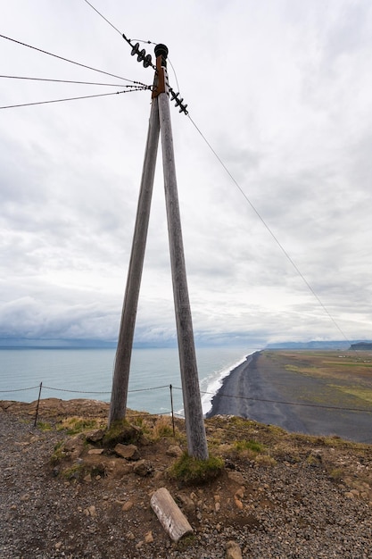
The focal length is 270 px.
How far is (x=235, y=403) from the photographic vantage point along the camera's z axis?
101 feet

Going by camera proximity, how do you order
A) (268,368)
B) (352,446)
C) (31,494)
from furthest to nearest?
(268,368)
(352,446)
(31,494)

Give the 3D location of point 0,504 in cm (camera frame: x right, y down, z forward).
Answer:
(-360, 437, 526)

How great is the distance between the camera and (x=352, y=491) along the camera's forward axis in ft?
19.1

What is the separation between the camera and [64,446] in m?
7.44

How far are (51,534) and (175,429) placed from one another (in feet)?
21.3

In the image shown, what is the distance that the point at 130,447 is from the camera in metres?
7.10

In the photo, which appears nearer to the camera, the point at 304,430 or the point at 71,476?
the point at 71,476

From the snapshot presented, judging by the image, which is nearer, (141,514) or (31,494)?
(141,514)

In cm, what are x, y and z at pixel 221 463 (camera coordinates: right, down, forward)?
(76, 390, 577)

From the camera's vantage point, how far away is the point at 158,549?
13.3ft

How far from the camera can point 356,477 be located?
260 inches

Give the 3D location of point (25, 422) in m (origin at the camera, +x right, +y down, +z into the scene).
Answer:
(-7.22, 6.44, 12.20)

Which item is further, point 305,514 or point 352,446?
point 352,446

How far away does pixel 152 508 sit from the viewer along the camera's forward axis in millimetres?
4820

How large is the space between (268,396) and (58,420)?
29.5 m

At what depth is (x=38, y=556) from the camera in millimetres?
3938

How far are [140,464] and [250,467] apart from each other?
2.67 metres

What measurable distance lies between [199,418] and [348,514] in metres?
3.11

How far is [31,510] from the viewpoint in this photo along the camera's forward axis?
5.08 meters

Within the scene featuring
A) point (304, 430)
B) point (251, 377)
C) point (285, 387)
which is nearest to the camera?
point (304, 430)

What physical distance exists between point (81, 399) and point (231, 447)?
1486 centimetres

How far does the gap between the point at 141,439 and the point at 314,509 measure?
4.61 metres
